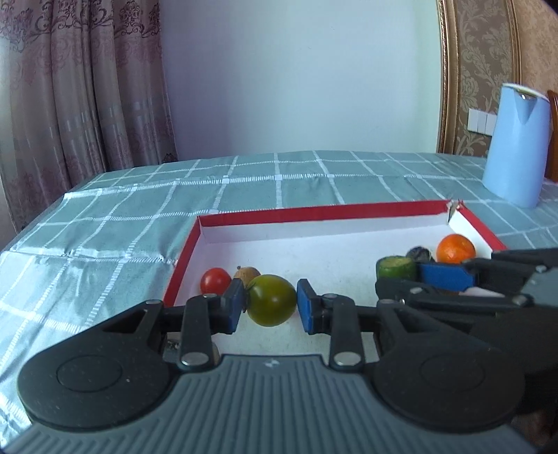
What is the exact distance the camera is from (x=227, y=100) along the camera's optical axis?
1.081 meters

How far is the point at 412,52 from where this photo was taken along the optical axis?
2.535 ft

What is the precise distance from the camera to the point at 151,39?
0.930 m

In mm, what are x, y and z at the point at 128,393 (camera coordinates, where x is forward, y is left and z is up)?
(43, 33, -39)

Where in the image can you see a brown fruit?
(248, 273)

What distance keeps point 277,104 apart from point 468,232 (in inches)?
38.31

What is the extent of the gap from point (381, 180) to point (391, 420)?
44.2 cm

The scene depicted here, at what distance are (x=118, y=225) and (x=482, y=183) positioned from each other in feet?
2.286

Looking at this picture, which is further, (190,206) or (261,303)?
(190,206)

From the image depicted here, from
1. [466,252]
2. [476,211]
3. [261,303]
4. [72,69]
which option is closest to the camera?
[261,303]

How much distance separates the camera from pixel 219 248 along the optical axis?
0.914ft

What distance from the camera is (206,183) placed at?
17.62 inches

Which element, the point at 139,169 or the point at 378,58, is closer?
the point at 139,169

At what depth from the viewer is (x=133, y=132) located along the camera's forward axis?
101.5cm

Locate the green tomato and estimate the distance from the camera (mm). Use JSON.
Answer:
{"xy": [272, 300], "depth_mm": 142}

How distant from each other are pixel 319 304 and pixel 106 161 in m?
1.044

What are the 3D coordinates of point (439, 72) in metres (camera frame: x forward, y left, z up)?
(0.774, -0.688, 0.612)

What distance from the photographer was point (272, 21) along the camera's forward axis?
85.5cm

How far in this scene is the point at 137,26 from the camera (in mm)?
808
